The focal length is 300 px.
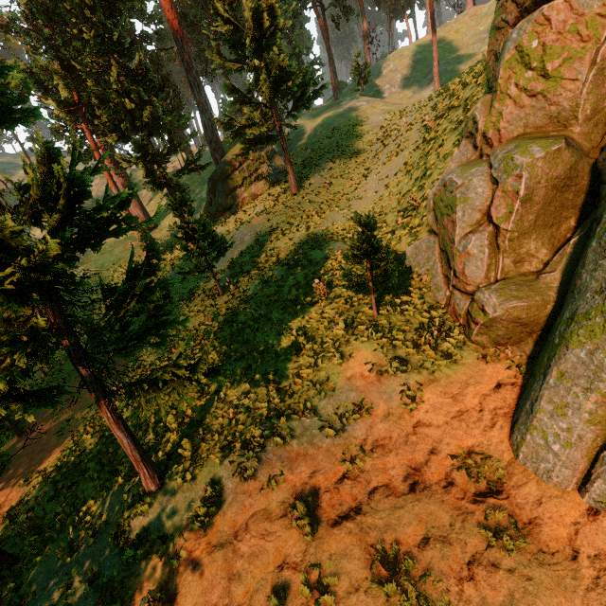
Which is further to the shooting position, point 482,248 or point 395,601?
point 482,248

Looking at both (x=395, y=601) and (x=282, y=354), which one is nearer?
(x=395, y=601)

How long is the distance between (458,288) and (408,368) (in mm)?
3269

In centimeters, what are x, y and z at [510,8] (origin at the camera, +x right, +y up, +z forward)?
(632, 895, 922)

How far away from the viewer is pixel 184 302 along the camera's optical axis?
21.8 metres

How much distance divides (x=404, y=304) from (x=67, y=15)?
3464 cm

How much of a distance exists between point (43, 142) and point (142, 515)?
9292 millimetres

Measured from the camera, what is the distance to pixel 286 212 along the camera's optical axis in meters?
24.1

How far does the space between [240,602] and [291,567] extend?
1205 mm

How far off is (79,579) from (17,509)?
6.54 m

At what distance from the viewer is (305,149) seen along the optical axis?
1341 inches

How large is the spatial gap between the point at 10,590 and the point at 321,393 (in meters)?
10.8

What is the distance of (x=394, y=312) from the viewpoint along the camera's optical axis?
1072 cm

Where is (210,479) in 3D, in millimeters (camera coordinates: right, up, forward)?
(-2507, -4795, 8227)

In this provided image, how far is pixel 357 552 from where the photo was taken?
6.05 m

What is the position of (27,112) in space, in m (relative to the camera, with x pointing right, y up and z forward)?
(-5.46, 3.79, 6.02)

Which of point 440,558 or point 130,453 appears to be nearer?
point 440,558

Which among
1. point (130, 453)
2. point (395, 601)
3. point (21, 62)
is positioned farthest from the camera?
point (21, 62)

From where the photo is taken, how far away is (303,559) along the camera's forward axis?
6293 millimetres

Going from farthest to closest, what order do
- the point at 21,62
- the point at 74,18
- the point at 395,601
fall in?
the point at 21,62
the point at 74,18
the point at 395,601

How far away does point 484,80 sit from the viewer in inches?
527

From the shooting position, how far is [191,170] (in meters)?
29.9

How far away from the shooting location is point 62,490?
37.2 ft
